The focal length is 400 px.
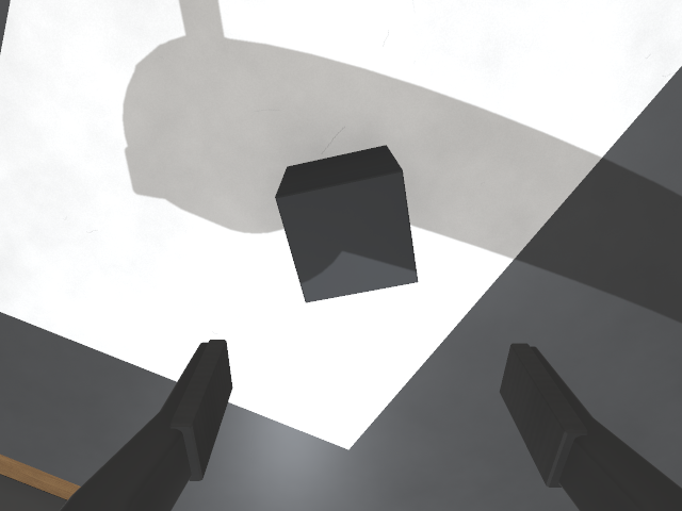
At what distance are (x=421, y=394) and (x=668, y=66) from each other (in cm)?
25.1

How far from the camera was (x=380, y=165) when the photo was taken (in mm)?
189

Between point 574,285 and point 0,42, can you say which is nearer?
point 0,42

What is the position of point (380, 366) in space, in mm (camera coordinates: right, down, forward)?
(29, 82, 297)

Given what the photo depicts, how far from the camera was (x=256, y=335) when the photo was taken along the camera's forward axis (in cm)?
28.2

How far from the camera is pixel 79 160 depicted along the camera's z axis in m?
0.225

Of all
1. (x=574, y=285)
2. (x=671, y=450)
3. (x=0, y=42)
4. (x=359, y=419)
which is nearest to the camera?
(x=0, y=42)

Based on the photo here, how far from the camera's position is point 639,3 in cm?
20.0

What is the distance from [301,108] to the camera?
0.216 m

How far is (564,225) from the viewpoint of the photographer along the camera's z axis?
0.252 meters

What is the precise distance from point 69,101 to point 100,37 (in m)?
0.039

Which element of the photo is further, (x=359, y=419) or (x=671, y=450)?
(x=671, y=450)

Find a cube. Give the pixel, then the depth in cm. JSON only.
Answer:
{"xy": [347, 224], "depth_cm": 18.5}

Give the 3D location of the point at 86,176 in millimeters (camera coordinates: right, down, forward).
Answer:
(-148, -46, 229)

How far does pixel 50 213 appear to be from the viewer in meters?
0.238

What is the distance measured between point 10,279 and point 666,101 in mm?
406

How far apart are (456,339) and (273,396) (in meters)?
0.144

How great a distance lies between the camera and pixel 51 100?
21.1cm
